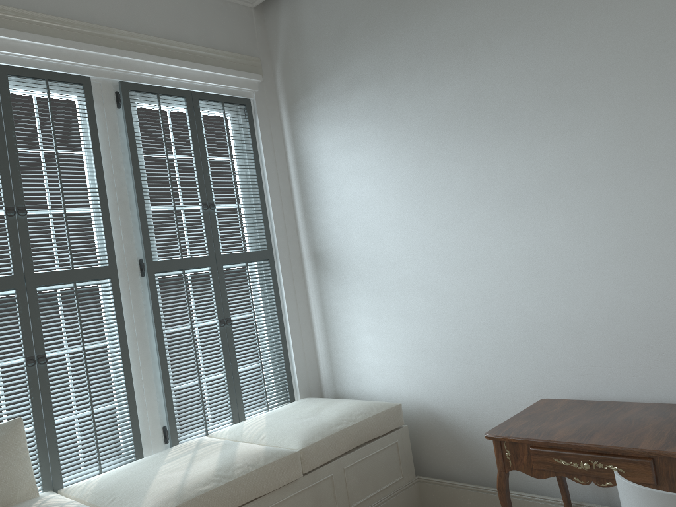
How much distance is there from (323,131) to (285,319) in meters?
1.20

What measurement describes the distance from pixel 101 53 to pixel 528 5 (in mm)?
2111

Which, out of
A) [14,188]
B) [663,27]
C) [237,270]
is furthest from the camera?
[237,270]

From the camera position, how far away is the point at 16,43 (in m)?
2.74

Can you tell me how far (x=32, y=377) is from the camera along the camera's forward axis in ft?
8.47

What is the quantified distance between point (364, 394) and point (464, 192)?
139 cm

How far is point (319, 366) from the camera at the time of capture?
3.81 m

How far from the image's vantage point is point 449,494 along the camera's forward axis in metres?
3.08

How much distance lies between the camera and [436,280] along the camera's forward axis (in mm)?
3131

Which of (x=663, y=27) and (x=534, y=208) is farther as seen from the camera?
(x=534, y=208)

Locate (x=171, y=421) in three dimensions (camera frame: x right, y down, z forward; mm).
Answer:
(-859, 869, 3029)

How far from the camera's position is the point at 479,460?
3040 mm

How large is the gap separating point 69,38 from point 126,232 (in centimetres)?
100

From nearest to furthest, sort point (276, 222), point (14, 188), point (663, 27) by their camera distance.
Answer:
point (663, 27)
point (14, 188)
point (276, 222)

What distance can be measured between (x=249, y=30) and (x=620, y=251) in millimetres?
2639

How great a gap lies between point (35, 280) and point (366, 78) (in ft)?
6.63

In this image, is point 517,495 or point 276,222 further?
point 276,222

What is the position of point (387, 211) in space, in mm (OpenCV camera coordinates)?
(279, -238, 3324)

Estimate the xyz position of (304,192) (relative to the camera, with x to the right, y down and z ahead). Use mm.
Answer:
(-219, -394, 3776)

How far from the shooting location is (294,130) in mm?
3788

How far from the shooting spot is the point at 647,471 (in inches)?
74.2

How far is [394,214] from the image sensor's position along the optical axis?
10.8 ft

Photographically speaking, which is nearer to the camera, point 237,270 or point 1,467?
point 1,467
